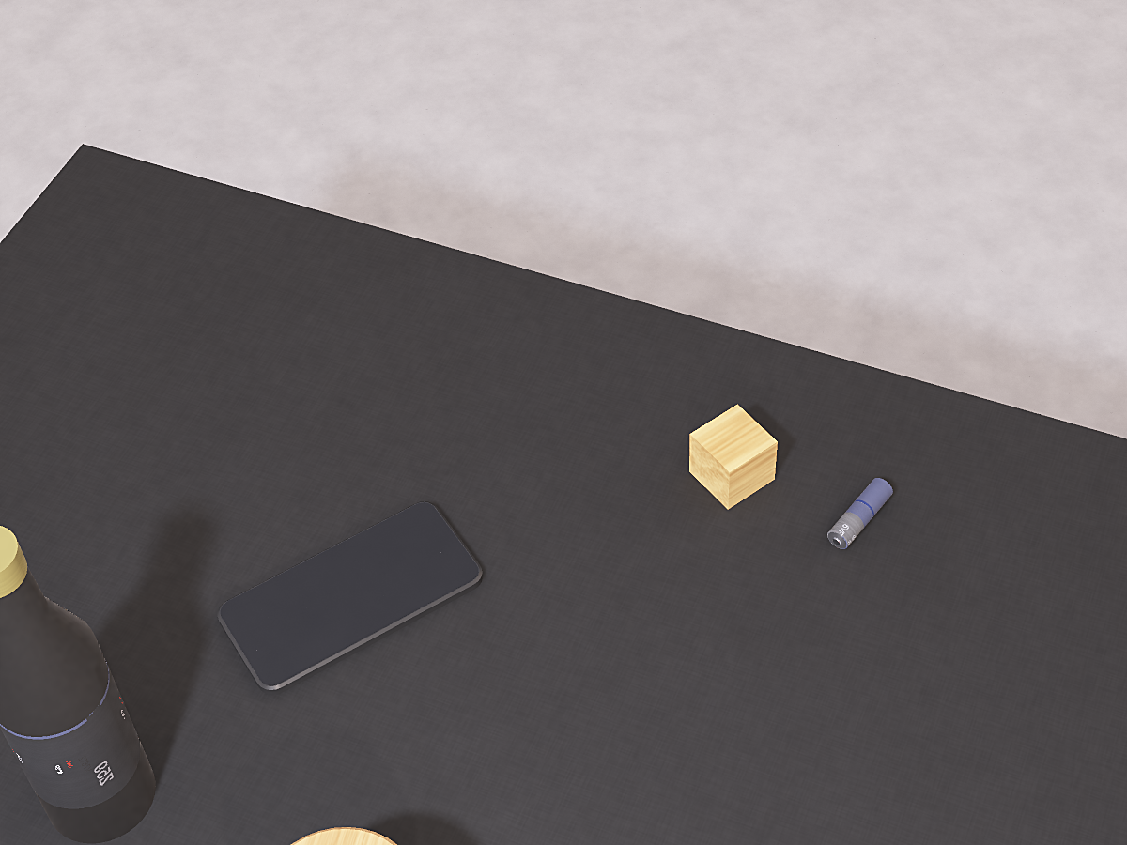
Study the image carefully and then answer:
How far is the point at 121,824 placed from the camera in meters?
1.014

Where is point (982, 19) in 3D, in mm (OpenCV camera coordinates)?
(631, -607, 2843)

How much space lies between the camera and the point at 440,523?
1.135m

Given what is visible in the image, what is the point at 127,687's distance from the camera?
1080mm

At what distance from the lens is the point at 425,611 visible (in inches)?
43.26

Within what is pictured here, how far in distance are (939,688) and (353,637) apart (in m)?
0.333

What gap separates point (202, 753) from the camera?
3.450 ft

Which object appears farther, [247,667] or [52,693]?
[247,667]

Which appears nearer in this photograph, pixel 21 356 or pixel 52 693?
pixel 52 693

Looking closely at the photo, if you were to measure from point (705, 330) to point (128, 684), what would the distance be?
0.430 meters

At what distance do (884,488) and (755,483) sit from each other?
7.7 cm

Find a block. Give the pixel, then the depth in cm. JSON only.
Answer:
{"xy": [733, 456], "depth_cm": 112.1}

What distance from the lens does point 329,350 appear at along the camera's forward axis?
123.6cm

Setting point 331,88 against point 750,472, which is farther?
point 331,88

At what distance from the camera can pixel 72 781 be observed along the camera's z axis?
0.966m

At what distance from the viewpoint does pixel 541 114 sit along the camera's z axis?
274.8cm

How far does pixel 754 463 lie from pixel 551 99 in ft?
5.644

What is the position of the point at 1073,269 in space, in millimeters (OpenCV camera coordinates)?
(679, -203, 2514)
